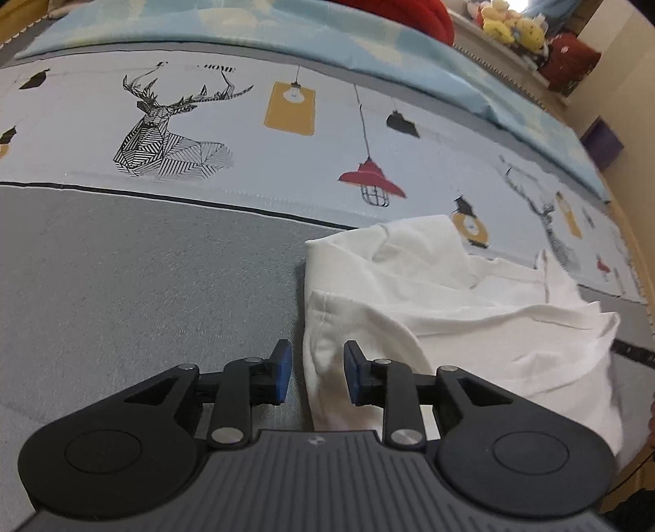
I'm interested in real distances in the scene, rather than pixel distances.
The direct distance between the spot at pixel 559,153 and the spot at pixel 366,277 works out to 34 in.
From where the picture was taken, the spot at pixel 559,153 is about 25 in away.
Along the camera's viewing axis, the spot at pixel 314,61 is 17 in out.
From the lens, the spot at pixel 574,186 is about 23 in away.
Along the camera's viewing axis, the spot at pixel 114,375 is 6 in out.
